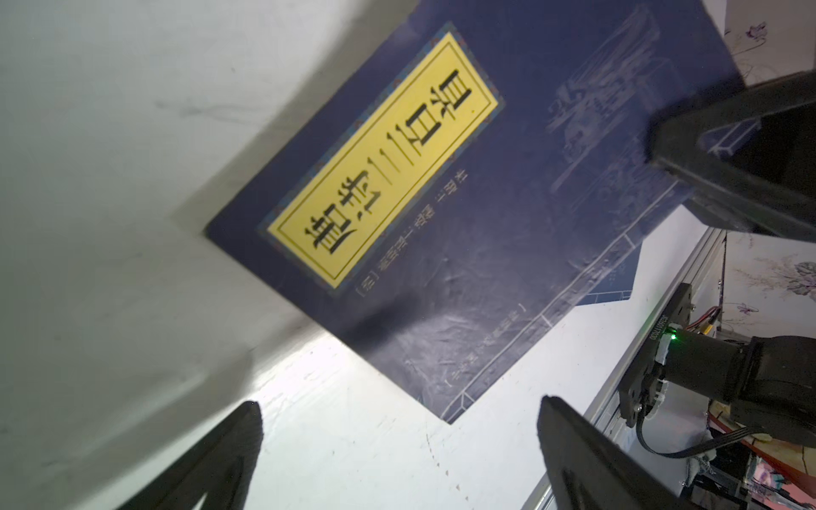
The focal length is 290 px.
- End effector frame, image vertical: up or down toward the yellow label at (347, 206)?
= up
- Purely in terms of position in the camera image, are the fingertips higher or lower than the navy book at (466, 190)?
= lower
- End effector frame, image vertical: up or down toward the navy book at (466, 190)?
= up
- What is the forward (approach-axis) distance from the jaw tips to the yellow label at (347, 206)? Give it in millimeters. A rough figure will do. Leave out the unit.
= 32
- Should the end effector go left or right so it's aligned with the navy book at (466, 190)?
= right
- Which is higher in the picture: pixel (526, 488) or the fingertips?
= the fingertips
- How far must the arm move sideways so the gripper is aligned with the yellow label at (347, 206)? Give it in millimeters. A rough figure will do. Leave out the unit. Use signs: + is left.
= 19
